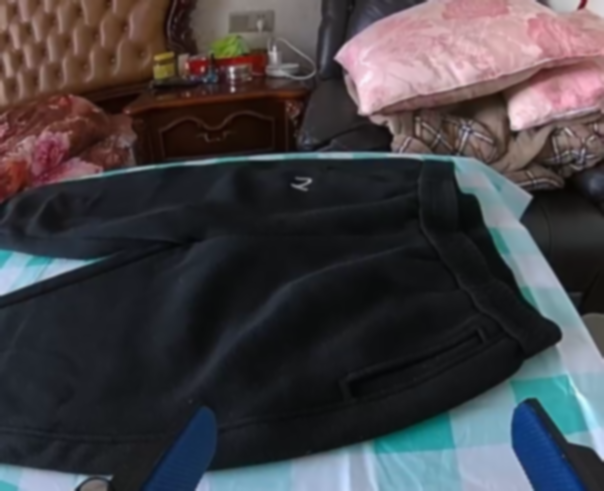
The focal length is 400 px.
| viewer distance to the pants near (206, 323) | 32.7 centimetres |
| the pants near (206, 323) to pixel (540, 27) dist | 82.1 centimetres |
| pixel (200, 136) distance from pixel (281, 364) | 106.7 centimetres |
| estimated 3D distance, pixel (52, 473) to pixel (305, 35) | 157.2 centimetres |
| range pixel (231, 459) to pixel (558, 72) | 92.4 centimetres |
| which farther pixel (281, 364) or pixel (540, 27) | pixel (540, 27) |
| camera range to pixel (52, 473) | 22.8 centimetres |
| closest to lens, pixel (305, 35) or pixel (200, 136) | pixel (200, 136) |
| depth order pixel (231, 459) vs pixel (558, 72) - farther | pixel (558, 72) |
